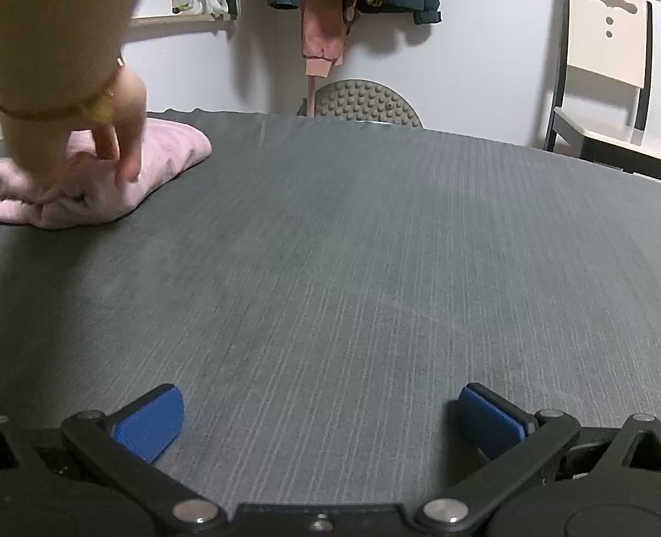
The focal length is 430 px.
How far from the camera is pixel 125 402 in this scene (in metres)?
0.14

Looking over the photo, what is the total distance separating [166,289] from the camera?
0.20 meters

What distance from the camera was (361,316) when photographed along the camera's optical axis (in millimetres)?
191

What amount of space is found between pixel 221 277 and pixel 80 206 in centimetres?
12.2

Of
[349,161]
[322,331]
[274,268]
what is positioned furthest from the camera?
[349,161]

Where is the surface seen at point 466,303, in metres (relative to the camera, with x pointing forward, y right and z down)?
(0.202, 0.066, 0.017)

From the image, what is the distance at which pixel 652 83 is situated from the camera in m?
1.13

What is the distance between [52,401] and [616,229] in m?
0.38

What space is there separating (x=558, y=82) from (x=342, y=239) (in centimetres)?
134.8

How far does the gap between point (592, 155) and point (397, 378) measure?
42.55 inches

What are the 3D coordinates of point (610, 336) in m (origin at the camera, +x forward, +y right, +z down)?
(0.181, 0.142, 0.033)

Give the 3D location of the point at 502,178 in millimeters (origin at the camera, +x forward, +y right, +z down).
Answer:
(348, 150, -80)

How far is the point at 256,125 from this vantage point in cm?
44.1

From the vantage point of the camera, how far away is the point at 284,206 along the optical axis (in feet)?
0.93

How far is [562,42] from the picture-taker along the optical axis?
1.13 m

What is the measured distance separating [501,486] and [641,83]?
162.9cm

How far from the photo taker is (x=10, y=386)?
0.14 meters

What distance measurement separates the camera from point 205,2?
3.076 ft

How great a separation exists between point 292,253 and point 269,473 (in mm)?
133

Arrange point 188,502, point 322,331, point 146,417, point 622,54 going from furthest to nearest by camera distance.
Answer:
point 622,54
point 322,331
point 146,417
point 188,502

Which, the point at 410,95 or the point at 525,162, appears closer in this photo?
the point at 525,162

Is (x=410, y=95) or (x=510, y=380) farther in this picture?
(x=410, y=95)

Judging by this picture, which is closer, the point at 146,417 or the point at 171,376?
the point at 146,417
